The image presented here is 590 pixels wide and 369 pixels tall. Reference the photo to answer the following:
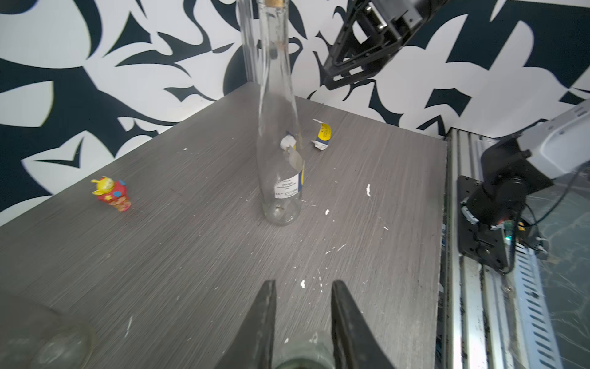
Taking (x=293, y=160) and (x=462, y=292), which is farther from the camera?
(x=462, y=292)

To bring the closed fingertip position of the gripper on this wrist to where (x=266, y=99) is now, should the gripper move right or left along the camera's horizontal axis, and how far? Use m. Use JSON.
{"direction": "left", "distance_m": 0.041}

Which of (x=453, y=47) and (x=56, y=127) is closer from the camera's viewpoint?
(x=56, y=127)

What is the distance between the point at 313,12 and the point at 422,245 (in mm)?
653

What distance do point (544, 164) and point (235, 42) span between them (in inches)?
32.75

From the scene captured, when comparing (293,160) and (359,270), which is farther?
(359,270)

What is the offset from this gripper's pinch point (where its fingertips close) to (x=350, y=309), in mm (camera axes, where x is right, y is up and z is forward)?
(16, 9, -27)

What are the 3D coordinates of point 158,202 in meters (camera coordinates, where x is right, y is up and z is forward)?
(-0.286, -0.047, 0.415)

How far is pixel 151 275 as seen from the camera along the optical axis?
1.057 feet

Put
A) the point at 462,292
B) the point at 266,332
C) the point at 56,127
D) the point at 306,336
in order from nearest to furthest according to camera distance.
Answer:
the point at 266,332 → the point at 306,336 → the point at 462,292 → the point at 56,127

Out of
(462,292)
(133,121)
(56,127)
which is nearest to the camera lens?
(462,292)

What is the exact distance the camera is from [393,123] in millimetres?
703

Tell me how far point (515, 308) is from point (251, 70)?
0.92 m

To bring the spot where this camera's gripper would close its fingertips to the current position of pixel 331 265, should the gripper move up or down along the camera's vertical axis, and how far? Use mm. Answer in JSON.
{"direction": "down", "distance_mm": 88}

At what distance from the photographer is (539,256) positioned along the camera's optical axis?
0.36 metres

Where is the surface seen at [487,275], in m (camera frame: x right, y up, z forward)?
(0.310, -0.153, 0.343)

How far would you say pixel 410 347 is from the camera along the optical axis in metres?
0.28

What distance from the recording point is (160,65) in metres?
0.53

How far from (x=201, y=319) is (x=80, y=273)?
21.3cm

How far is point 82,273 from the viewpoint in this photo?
319 millimetres

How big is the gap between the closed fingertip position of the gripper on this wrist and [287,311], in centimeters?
23.9

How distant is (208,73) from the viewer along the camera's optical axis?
2.186 feet

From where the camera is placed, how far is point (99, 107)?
0.45 metres

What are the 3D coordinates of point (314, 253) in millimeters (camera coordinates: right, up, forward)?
(24, -123, 357)

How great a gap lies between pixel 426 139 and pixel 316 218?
16.79 inches

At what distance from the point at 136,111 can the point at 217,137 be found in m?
0.20

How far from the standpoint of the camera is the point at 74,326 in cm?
27.5
